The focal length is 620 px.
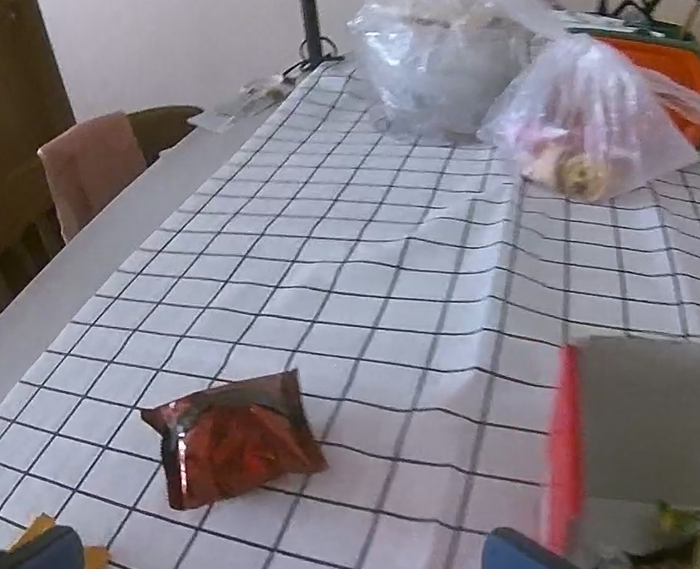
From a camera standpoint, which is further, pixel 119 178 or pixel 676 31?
pixel 119 178

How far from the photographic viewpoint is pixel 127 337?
47.3 cm

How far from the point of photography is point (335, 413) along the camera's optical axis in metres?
0.383

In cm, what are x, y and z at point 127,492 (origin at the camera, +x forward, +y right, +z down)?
(34.5, -13.6, 12.5)

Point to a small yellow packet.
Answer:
[96, 557]

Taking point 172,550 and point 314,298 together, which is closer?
point 172,550

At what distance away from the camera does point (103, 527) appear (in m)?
0.323

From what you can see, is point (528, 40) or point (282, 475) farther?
point (528, 40)

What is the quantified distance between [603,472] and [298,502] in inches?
6.66

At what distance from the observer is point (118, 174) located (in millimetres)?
894

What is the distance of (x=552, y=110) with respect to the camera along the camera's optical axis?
0.569 meters

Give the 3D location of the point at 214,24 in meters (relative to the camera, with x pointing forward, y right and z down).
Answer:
(1.085, -0.243, -0.504)

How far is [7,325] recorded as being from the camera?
51.6cm

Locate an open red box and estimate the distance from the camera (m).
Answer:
(562, 463), 0.226 m

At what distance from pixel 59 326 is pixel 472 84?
0.499 m

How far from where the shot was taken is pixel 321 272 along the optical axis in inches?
20.31

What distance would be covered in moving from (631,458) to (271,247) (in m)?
0.370

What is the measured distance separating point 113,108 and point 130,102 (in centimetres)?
4.9

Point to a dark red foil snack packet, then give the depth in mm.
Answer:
(235, 447), 318 mm

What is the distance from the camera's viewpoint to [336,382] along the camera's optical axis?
406mm
